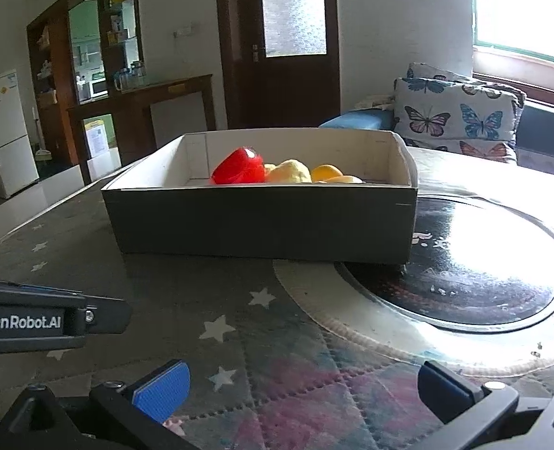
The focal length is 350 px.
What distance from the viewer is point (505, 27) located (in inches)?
73.40

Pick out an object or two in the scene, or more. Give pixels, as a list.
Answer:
- round glass turntable [460,272]

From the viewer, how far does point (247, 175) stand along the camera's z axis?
28.8 cm

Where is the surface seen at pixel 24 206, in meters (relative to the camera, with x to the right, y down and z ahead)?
(-2.709, -0.312, 3.104)

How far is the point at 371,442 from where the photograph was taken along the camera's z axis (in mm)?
147

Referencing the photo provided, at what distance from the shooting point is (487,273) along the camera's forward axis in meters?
0.27

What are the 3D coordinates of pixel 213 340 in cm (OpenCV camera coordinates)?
(-4.3, 7.6, 22.4)

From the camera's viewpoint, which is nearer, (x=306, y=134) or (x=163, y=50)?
(x=306, y=134)

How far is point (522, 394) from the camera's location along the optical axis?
6.06 inches

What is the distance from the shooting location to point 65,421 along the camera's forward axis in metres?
0.06

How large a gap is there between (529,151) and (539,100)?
52.9 cm

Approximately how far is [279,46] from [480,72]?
1.44 meters

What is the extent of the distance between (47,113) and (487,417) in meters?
4.95

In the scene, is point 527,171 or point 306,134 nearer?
point 306,134

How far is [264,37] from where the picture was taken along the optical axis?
93.88 inches

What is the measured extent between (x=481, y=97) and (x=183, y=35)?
209.6 centimetres

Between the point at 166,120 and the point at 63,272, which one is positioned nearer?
the point at 63,272

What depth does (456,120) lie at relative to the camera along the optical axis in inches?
56.53
